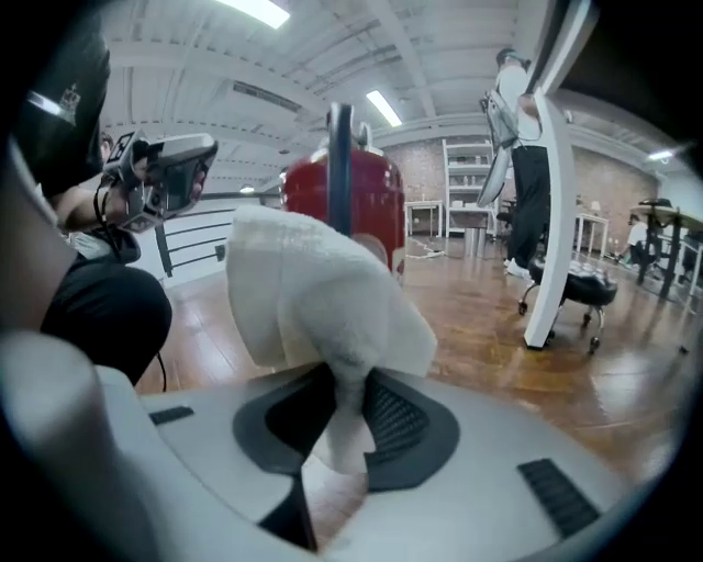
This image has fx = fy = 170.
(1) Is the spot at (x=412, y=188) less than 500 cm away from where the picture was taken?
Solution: yes
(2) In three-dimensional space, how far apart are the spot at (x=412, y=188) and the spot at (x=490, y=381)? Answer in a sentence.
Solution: The distance of the spot at (x=412, y=188) from the spot at (x=490, y=381) is about 444 cm.
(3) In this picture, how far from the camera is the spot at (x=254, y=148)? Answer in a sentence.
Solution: The estimated depth of the spot at (x=254, y=148) from the camera is 376 cm.
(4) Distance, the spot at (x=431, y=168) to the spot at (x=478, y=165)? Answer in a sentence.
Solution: distance from the spot at (x=431, y=168) to the spot at (x=478, y=165) is roughly 120 cm
